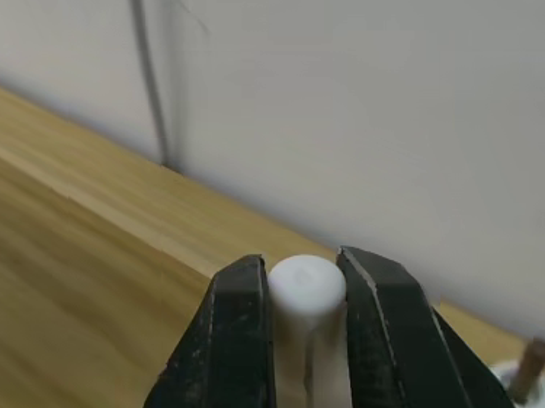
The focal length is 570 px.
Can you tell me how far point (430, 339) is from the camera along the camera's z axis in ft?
0.237

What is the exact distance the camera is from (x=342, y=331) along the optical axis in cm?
9.2

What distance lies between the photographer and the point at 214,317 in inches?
2.98

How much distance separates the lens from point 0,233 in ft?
1.049

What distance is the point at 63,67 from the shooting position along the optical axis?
42.7cm

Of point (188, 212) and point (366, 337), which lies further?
point (188, 212)

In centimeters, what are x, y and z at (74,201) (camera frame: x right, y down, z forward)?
(-12.0, -0.1, 34.2)

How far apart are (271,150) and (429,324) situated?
27.5cm

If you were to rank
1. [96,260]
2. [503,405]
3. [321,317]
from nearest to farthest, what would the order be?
[503,405]
[321,317]
[96,260]

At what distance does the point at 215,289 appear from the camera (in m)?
0.082

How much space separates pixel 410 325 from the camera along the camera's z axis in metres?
0.074

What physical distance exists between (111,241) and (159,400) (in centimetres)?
26.1

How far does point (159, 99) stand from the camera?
377mm

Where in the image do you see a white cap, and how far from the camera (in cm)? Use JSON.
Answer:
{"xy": [308, 366], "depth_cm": 9.3}

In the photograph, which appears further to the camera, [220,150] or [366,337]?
[220,150]

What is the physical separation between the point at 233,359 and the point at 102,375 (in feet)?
0.658

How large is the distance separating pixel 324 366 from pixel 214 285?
0.024 meters

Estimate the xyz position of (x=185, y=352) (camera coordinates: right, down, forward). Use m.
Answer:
(-0.011, 0.019, 0.072)
